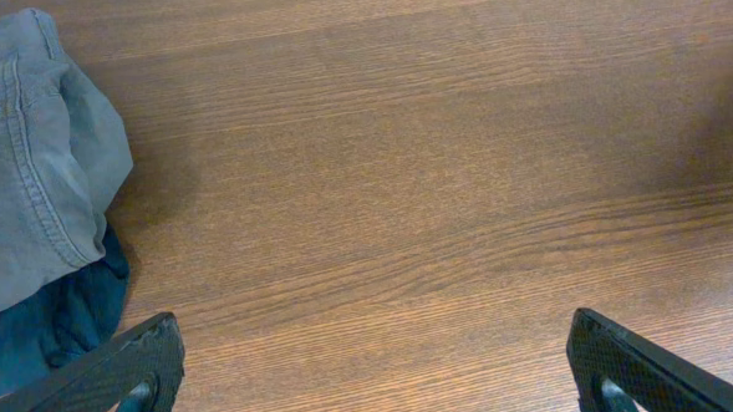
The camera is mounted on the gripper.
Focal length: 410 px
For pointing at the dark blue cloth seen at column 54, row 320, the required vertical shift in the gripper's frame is down.
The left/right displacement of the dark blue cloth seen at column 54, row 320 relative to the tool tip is 22cm left.
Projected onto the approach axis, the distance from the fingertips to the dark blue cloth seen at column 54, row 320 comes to 13cm.
